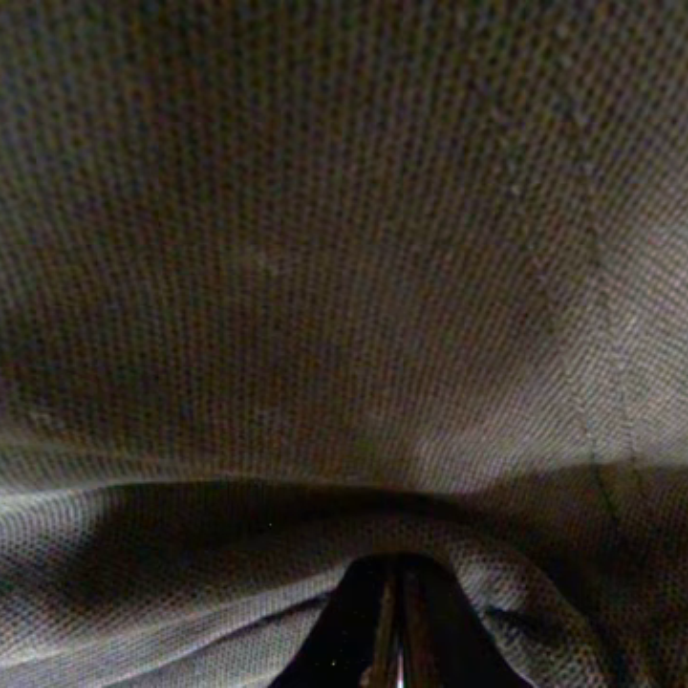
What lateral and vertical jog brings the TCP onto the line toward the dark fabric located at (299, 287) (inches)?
left 0.4 inches; up 2.0 inches
